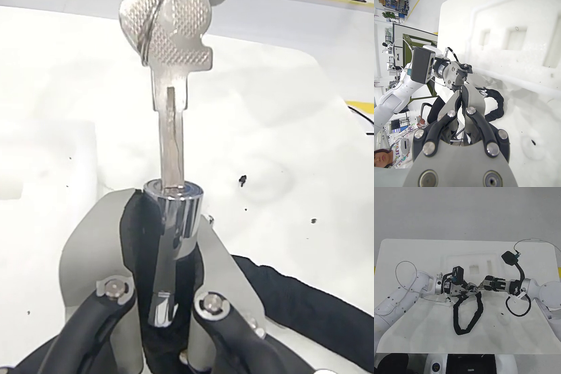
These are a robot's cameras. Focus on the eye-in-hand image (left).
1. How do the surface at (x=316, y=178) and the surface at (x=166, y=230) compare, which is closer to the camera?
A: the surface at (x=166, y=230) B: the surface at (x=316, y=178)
A
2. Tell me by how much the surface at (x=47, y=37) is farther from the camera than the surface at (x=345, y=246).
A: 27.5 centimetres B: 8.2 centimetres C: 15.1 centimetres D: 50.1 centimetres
C
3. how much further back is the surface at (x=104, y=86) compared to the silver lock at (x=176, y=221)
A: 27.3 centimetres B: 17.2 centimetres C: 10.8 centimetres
A
